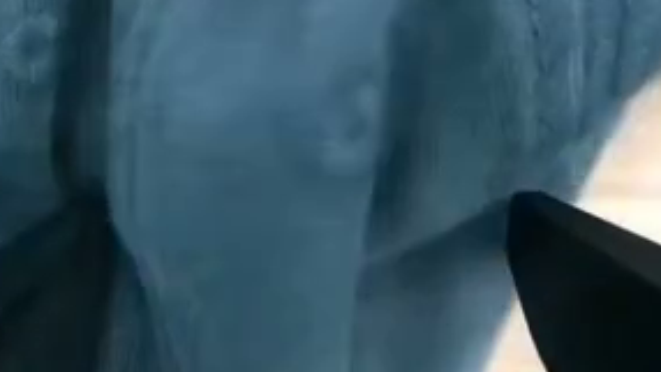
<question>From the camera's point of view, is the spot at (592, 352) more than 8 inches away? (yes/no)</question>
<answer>no</answer>
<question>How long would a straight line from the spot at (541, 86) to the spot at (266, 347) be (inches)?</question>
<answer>about 2.1 inches</answer>
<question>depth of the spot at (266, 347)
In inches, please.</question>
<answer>about 4.2 inches</answer>
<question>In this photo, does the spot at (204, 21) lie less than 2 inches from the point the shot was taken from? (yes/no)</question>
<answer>no</answer>
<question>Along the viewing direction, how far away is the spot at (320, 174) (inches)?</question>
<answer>about 3.9 inches</answer>
